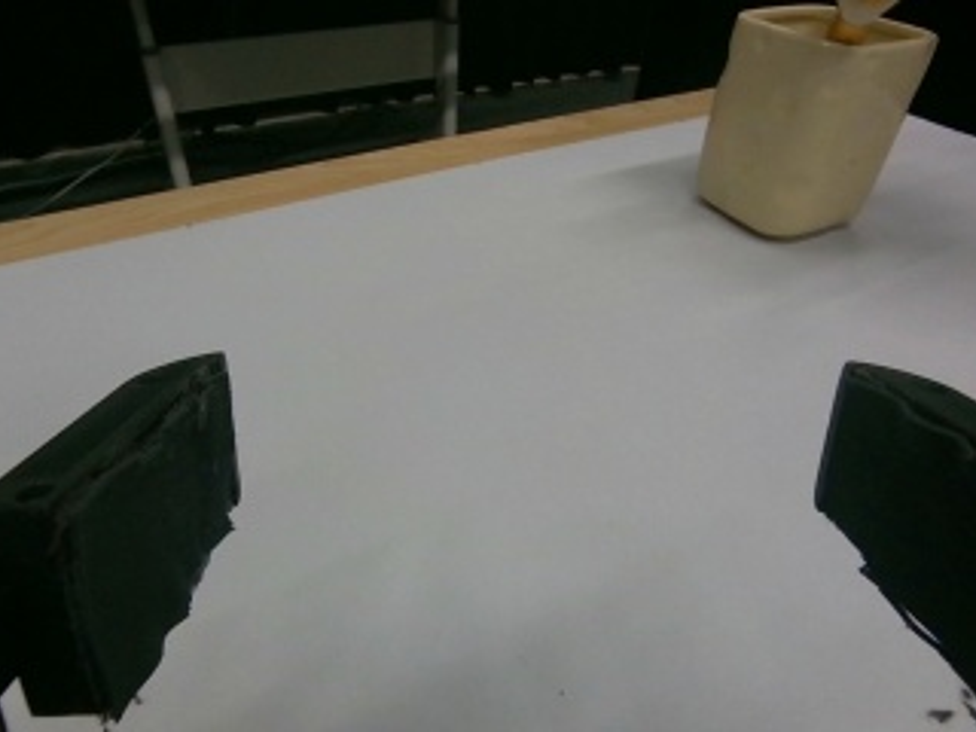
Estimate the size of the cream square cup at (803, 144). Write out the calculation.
Actual size ≈ 10.5 cm
Edge pixels: (777, 236), (833, 39)
Size in pixels = sqrt((833 - 777)^2 + (236 - 39)^2) = 205 px
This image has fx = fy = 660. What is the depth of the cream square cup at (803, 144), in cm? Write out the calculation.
Depth = focal length * actual size / size in pixels = 660 * 10.5 / 205 = 33.8 cm
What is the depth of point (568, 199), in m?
0.431
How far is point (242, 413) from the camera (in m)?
0.268
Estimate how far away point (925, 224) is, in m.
0.424
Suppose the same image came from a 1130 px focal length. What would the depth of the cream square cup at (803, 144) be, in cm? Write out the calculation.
Depth = focal length * actual size / size in pixels = 1130 * 10.5 / 205 = 57.9 cm
